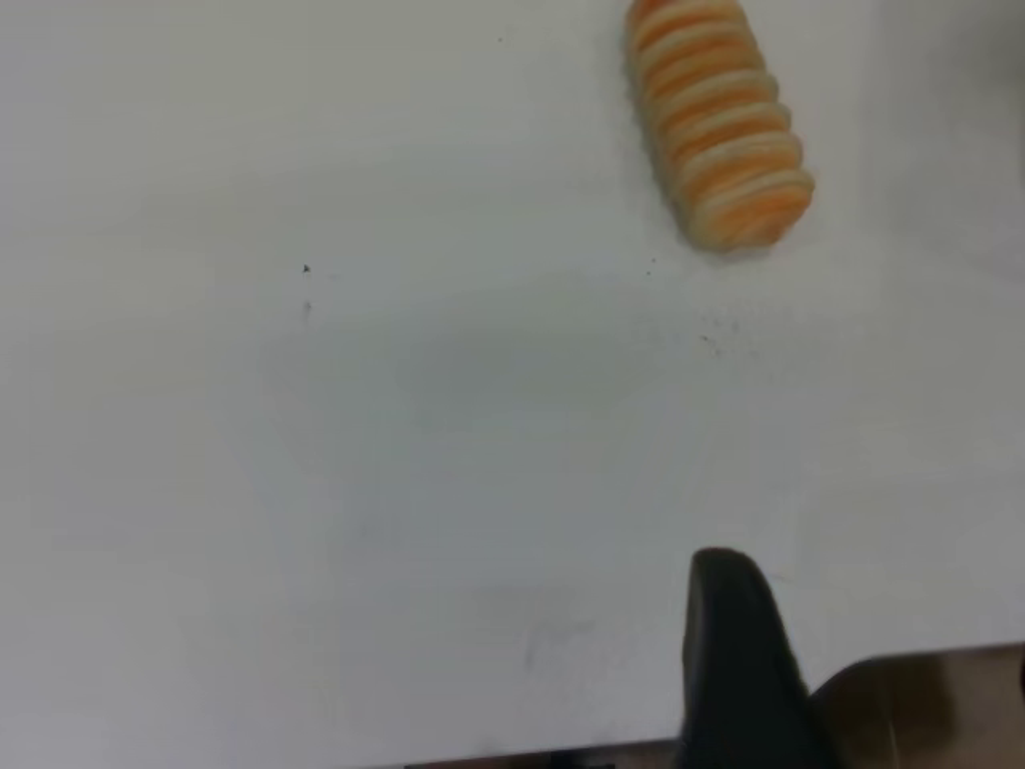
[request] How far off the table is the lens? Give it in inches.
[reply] 17.0
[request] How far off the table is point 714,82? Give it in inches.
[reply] 1.6
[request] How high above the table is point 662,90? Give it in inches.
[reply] 1.2
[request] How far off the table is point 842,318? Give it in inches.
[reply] 0.0
